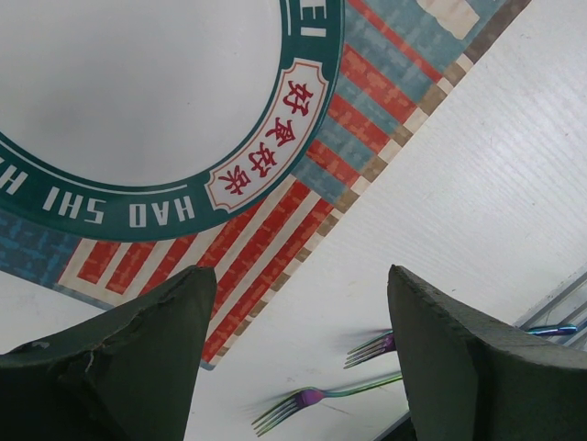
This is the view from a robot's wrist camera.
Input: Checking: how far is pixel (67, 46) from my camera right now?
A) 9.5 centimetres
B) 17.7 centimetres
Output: B
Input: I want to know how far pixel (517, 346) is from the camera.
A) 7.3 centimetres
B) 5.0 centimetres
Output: A
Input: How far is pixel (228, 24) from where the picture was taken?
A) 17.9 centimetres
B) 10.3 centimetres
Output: A
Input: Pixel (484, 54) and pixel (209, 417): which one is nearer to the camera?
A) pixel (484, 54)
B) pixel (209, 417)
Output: A
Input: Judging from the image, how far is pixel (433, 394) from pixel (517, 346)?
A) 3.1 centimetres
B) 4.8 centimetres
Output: A
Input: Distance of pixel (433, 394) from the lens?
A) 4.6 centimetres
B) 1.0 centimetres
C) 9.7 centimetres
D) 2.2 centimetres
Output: C
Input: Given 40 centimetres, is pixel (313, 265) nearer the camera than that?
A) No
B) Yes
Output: B
